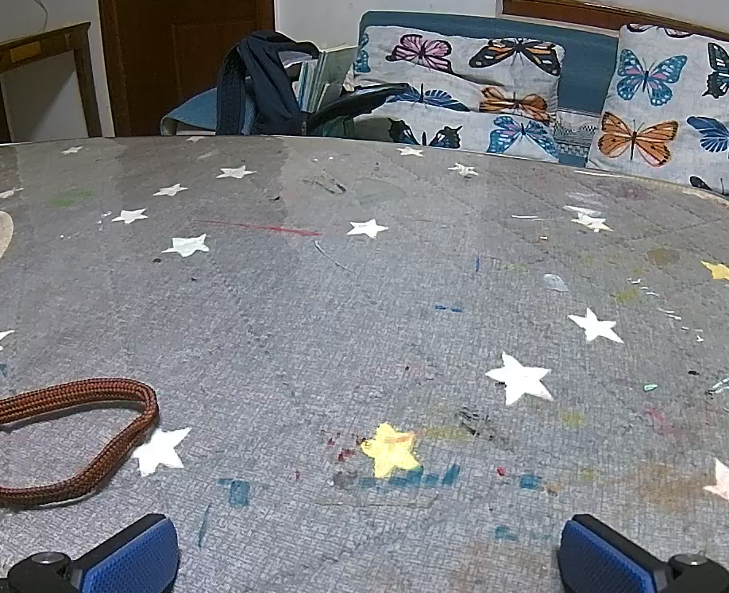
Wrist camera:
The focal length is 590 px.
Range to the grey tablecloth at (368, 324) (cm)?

25.1

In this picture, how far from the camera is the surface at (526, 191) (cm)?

39.5

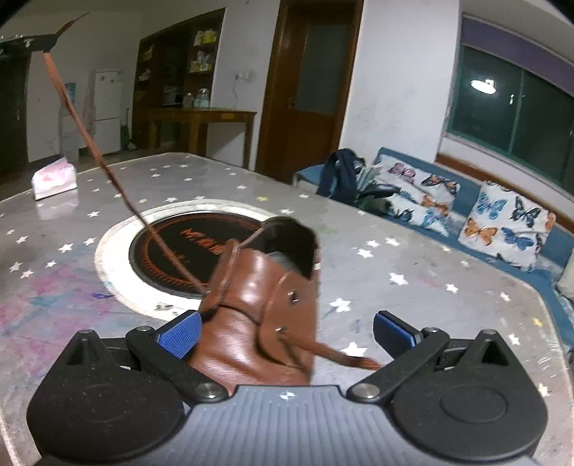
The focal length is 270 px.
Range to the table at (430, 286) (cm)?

36.0

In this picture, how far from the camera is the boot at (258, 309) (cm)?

17.1

